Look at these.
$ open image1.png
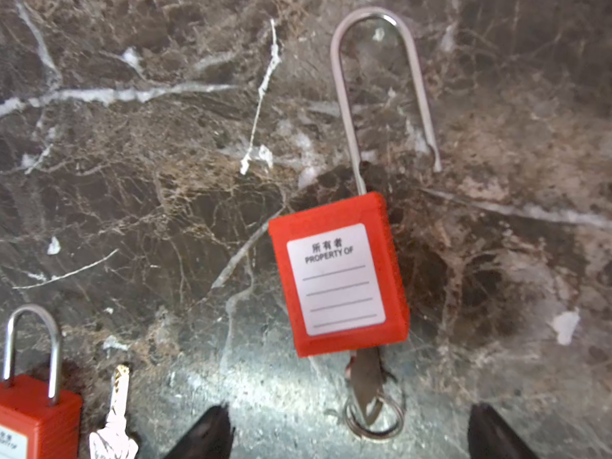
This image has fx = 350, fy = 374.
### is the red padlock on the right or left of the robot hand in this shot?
Left

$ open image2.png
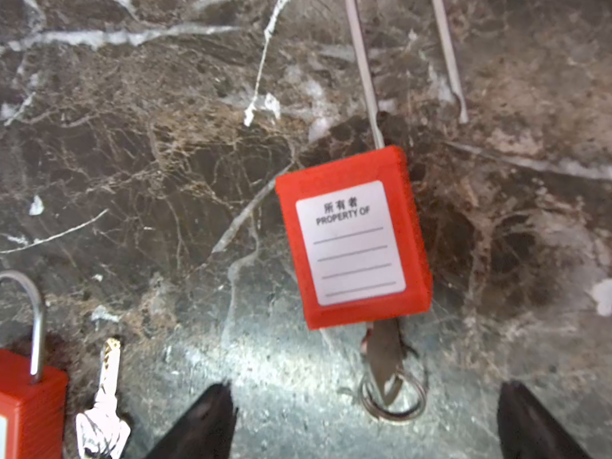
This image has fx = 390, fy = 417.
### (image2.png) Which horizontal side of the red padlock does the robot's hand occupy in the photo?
Right

